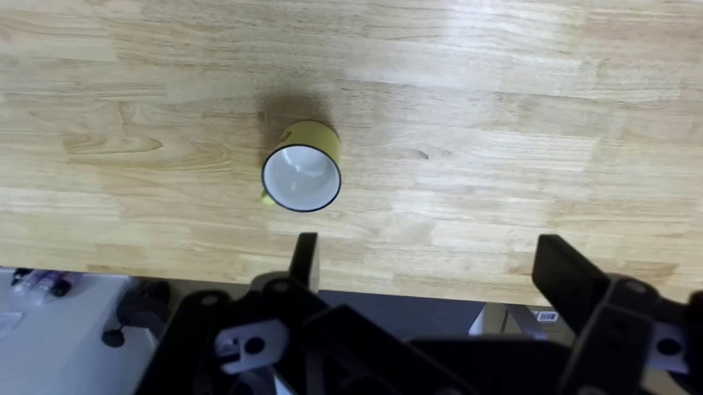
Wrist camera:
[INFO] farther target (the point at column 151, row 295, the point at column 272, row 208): The point at column 151, row 295.
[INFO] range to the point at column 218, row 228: 64.3 cm.
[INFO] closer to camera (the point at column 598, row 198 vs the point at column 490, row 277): The point at column 598, row 198.
